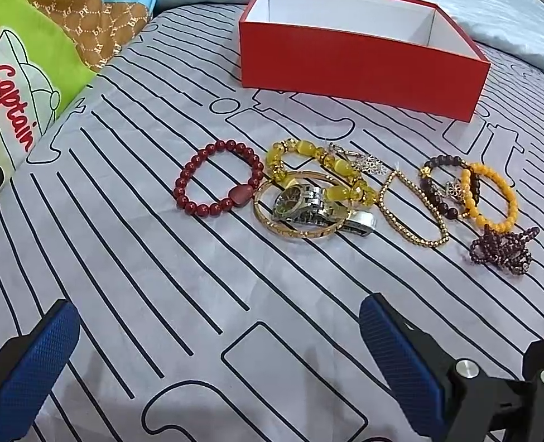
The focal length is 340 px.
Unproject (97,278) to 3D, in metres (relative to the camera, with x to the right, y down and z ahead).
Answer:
(-0.099, 0.034, 0.177)

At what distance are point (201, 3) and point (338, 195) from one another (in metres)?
0.43

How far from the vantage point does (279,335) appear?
16.7 centimetres

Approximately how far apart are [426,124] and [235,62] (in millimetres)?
201

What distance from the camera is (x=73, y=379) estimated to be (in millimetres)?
140

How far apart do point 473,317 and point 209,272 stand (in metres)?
0.16

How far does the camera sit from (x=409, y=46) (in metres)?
0.24

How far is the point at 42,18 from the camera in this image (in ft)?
0.86

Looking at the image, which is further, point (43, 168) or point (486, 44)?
point (486, 44)

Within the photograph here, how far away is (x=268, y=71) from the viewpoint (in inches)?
11.09

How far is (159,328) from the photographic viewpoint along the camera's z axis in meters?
0.16

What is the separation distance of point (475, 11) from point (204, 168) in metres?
0.60

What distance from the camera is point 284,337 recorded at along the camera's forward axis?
16.6 centimetres

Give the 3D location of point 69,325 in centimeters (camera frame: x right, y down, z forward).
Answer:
(-6.8, 3.8, 9.9)

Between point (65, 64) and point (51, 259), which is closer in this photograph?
point (51, 259)

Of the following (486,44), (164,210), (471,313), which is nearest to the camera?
(471,313)

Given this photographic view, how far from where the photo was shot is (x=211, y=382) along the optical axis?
150 mm

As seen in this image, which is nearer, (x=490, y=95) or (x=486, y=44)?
(x=490, y=95)

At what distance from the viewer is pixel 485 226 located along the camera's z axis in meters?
0.21

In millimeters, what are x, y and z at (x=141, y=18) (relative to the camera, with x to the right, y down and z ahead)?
(-182, -297, 412)

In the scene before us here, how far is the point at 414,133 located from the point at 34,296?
1.002 feet

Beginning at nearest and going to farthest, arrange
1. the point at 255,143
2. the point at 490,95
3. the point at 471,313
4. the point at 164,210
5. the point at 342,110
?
1. the point at 471,313
2. the point at 164,210
3. the point at 255,143
4. the point at 342,110
5. the point at 490,95

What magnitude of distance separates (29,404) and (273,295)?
0.13m
